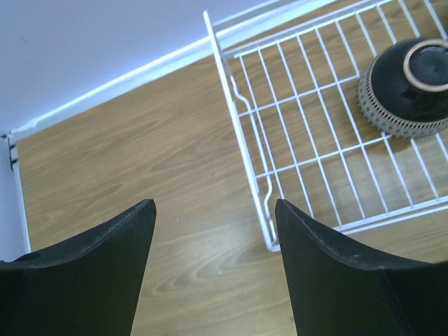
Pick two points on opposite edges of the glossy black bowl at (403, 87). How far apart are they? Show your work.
Real size ~ 10.0 cm
Edge pixels: (402, 41), (402, 136)
Size in the image = 136 - 41 = 95 px
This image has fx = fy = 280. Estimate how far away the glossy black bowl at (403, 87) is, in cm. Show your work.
Distance from the camera = focal length * real size / size in the image = 280 * 10.0 / 95 = 29.5 cm
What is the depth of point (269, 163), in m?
0.385
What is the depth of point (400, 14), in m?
0.385
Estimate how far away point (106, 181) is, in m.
0.433
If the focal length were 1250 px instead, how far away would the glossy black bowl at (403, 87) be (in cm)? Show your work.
Distance from the camera = focal length * real size / size in the image = 1250 * 10.0 / 95 = 131.6 cm
